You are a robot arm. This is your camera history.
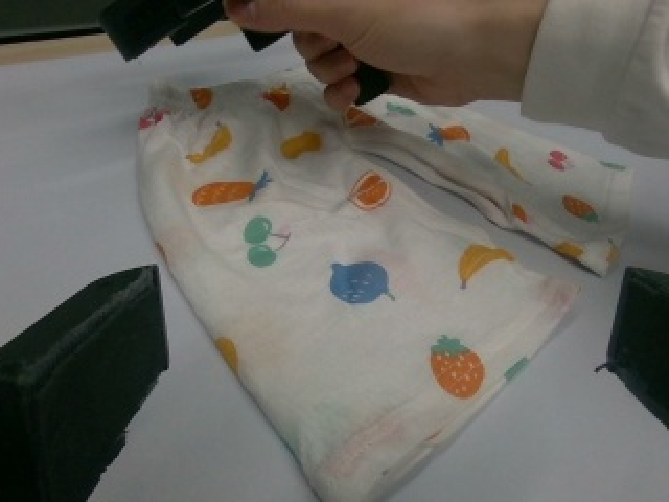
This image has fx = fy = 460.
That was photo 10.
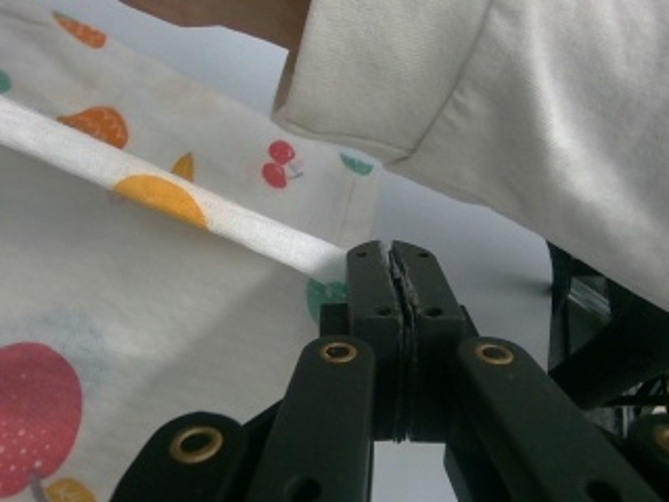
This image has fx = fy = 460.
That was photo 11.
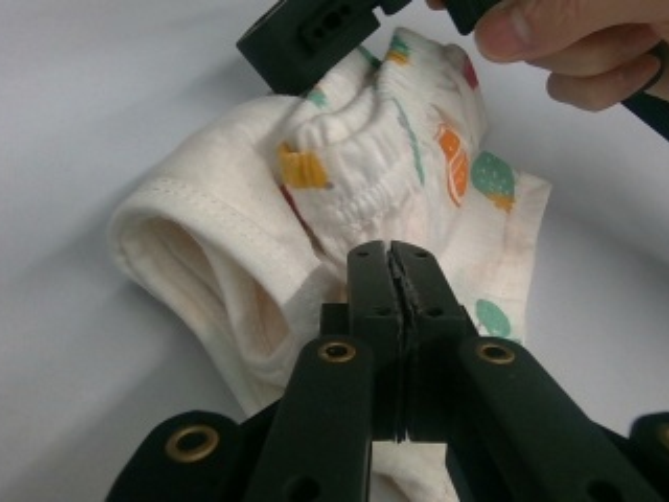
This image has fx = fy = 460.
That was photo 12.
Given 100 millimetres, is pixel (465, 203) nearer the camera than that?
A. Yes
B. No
B.
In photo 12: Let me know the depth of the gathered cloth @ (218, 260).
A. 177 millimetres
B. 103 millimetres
B.
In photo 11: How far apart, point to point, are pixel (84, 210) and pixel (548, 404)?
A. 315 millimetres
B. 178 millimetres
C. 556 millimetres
B.
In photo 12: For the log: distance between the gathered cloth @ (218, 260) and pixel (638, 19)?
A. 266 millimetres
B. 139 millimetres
B.
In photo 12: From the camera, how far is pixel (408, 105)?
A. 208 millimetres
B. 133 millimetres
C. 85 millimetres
B.
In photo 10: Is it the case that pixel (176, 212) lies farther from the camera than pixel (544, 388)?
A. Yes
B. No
A.
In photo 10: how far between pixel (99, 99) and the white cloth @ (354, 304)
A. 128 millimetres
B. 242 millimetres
B.
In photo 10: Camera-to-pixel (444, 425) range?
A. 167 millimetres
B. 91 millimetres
A.
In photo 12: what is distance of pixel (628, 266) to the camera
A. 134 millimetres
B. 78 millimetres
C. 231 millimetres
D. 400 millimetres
C.
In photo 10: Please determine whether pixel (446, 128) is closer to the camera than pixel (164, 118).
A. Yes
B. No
B.
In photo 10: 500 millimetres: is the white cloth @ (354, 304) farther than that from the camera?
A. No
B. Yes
A.
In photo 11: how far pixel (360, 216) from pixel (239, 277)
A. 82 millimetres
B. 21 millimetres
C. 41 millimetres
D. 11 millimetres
A.
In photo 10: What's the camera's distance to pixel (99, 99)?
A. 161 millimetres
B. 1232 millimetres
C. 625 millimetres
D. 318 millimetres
D.
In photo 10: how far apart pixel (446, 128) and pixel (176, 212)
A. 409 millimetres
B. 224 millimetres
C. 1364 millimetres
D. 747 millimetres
B.
